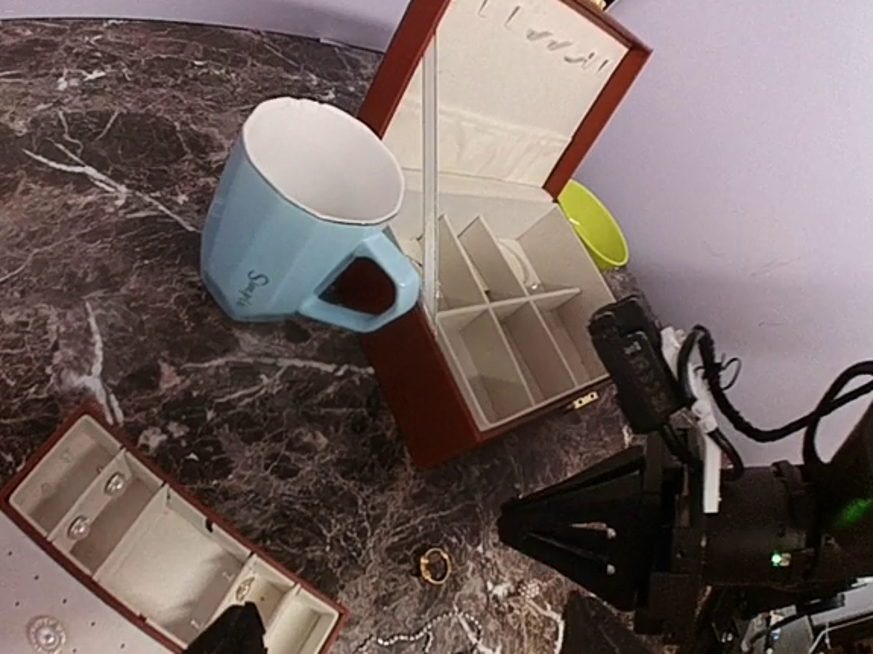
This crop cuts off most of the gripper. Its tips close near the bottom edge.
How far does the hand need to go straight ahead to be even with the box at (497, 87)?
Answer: 0.314 metres
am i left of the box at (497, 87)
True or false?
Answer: true
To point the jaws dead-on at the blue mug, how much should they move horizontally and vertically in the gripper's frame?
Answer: 0.050 metres to the left / 0.062 metres up
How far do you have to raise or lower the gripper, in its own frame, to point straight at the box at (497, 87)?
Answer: 0.124 metres up
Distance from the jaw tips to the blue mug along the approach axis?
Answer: 0.206 metres
